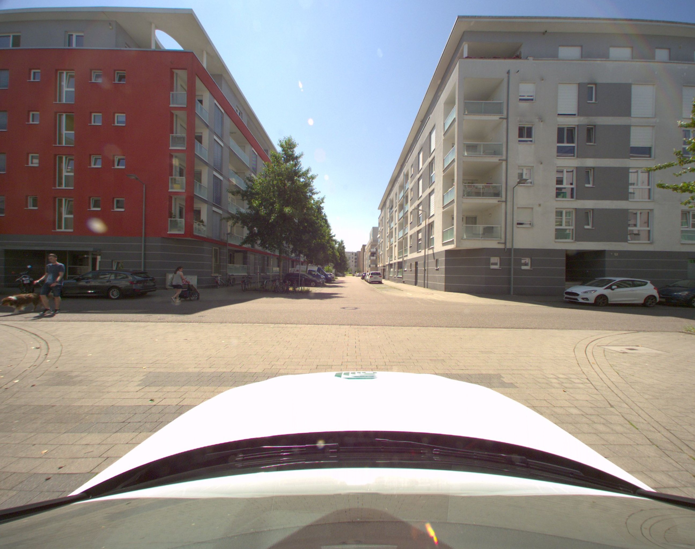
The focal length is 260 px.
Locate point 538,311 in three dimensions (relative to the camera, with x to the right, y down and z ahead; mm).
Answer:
(7468, 1518, 10429)

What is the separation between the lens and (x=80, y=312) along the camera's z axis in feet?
28.6

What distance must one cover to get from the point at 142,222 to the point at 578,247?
2948 cm

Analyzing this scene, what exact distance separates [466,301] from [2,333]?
1636 cm

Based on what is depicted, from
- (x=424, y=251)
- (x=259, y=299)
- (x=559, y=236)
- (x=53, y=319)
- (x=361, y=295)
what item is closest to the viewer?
(x=53, y=319)

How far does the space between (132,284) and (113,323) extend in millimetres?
7533

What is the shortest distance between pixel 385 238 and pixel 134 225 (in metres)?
46.5

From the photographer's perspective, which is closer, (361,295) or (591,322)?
(591,322)

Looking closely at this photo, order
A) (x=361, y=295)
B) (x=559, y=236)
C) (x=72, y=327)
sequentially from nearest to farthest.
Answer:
(x=72, y=327) → (x=361, y=295) → (x=559, y=236)

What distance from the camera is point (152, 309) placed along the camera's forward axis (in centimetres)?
953

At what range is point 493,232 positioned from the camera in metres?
18.6

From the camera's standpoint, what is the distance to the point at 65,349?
191 inches

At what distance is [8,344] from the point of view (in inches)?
205

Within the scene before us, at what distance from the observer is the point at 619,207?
17.6m

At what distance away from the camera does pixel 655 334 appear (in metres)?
6.63

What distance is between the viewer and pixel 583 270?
1943cm

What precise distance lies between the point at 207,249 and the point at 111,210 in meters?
6.10

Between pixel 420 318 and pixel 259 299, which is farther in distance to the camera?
pixel 259 299

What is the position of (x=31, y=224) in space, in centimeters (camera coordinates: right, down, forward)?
(-2156, -324, 1749)

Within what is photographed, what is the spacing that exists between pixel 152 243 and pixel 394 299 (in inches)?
647

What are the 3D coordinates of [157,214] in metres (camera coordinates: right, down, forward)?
(-13.13, -3.91, 17.50)

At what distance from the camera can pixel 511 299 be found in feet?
49.8

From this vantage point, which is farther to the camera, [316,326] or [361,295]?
[361,295]
